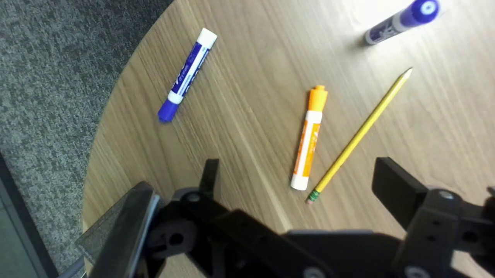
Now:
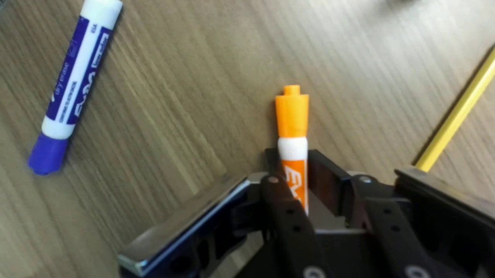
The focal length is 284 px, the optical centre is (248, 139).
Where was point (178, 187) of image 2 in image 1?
[234, 134]
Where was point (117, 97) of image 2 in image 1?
[207, 84]
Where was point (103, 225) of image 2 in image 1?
[190, 153]
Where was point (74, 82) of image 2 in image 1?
[189, 75]
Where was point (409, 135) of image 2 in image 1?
[357, 116]
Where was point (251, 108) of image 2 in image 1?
[278, 96]
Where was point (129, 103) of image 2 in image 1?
[213, 88]
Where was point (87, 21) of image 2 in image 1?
[201, 45]
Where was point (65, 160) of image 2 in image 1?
[174, 115]
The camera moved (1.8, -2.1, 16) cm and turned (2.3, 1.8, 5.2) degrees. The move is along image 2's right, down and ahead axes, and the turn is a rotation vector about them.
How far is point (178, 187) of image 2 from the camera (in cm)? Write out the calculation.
In image 1: (234, 134)
Lens distortion: small
Without the rotation = (234, 134) rotated by (-2.3, -1.8, -5.2) degrees = (225, 147)
Disparity in x = 225 − 178 = 47 px
Pixels from centre = 225 − 248 = -23 px
Depth = (focal length × move right − pixels from centre × move ahead) / disparity = (284 × 1.8 − (-23) × 16) / 47 = (511.2 − (-368)) / 47 = 879.2 / 47 = 18.7 cm
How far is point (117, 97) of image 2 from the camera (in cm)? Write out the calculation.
In image 1: (207, 84)
Lens distortion: small
Without the rotation = (207, 84) rotated by (-2.3, -1.8, -5.2) degrees = (194, 100)
Disparity in x = 194 − 117 = 77 px
Pixels from centre = 194 − 248 = -54 px
Depth = (focal length × move right − pixels from centre × move ahead) / disparity = (284 × 1.8 − (-54) × 16) / 77 = (511.2 − (-864)) / 77 = 1375.2 / 77 = 17.9 cm
